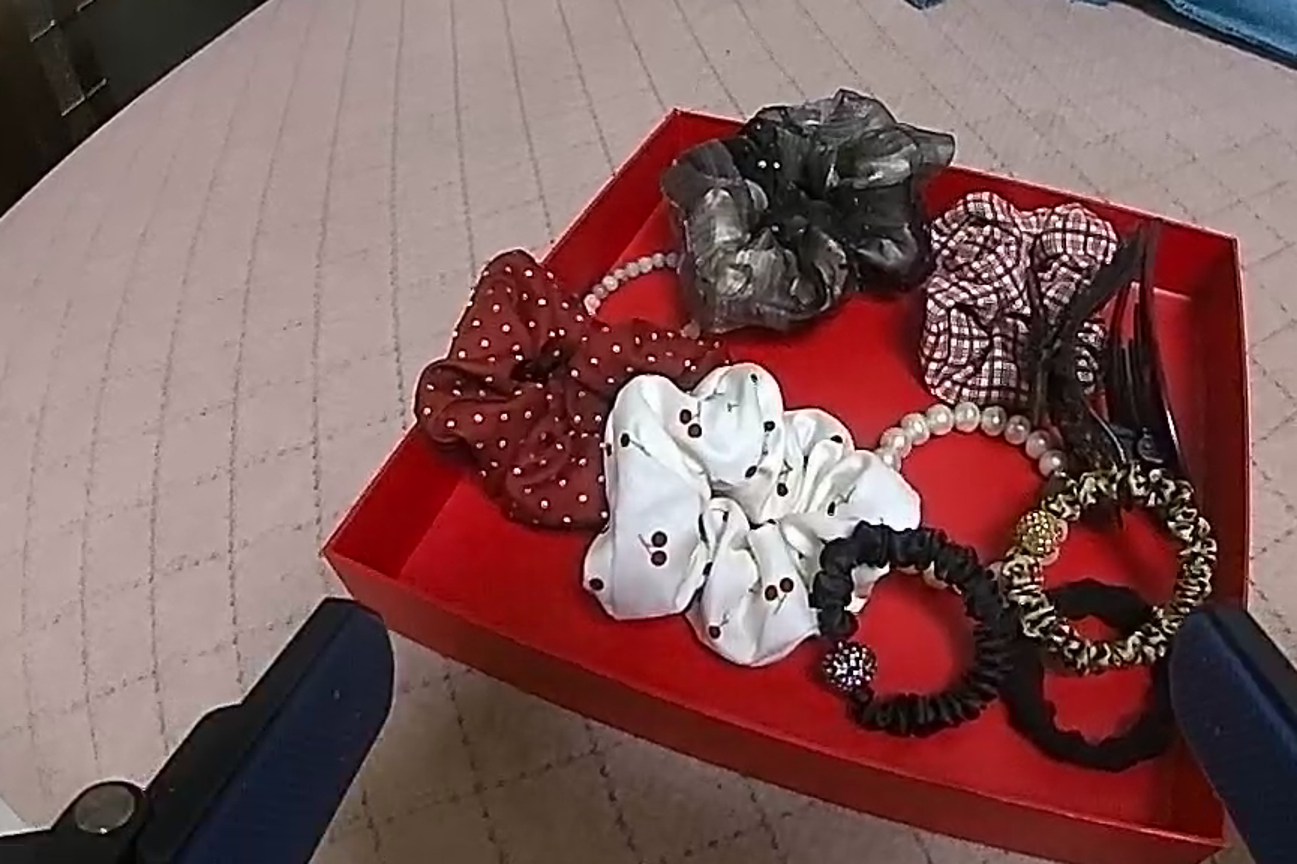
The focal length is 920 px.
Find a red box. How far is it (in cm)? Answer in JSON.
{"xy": [489, 590], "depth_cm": 24.9}
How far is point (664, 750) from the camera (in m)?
0.22
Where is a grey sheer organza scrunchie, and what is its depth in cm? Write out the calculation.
Pixel: (796, 210)
Edge pixels: (681, 240), (926, 184)
Size in the image = √((926 - 681)² + (240 - 184)²) = 251 px
Physical size ≈ 8.7 cm
Distance from the camera = focal length · physical size / size in the image = 920 · 8.7 / 251 = 31.9 cm
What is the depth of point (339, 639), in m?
0.09
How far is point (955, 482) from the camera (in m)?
0.28
